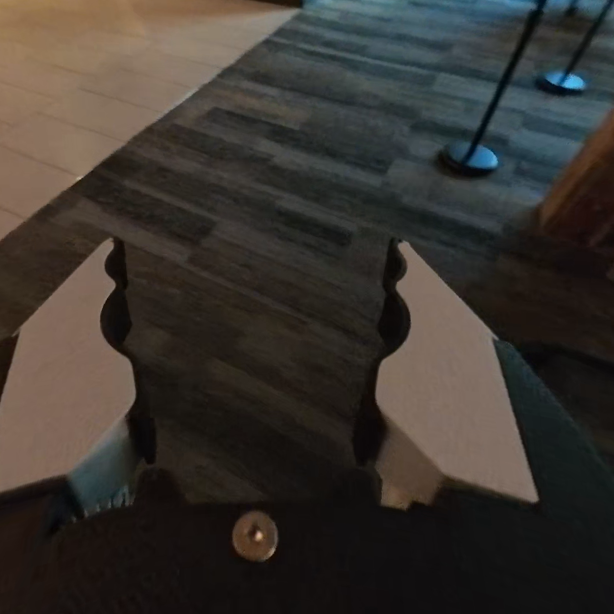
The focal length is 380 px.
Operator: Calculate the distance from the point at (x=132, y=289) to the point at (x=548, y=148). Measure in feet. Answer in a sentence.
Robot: I'd say 6.6 feet.
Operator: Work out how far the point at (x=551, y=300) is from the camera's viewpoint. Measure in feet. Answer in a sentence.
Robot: I'd say 4.6 feet.
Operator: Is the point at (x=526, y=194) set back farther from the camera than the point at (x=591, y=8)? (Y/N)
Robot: N.
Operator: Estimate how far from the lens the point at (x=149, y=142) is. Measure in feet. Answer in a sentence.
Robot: It's roughly 5.6 feet from the lens.
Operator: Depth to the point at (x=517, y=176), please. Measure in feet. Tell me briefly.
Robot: Roughly 5.9 feet.
